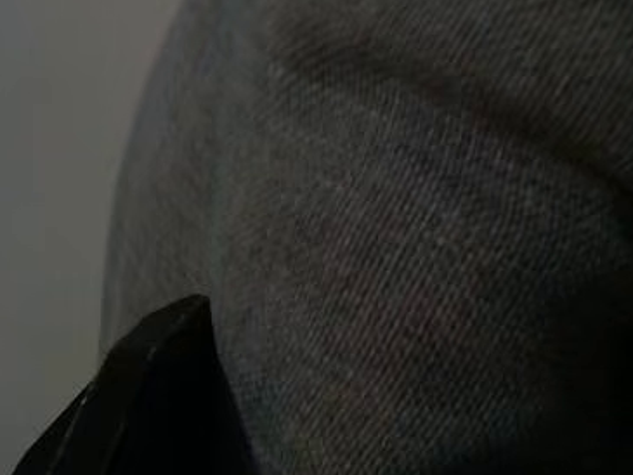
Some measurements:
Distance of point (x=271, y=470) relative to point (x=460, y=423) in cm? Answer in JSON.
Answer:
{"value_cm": 2.3}
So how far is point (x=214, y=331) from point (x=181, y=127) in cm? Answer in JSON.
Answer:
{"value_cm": 3.8}
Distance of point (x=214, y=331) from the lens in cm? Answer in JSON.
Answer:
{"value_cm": 9.8}
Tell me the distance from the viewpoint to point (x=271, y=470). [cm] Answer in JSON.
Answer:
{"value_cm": 8.3}
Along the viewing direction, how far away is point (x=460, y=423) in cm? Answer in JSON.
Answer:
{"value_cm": 7.6}
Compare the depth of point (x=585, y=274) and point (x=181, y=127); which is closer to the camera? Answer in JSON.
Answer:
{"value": "point (x=585, y=274)"}
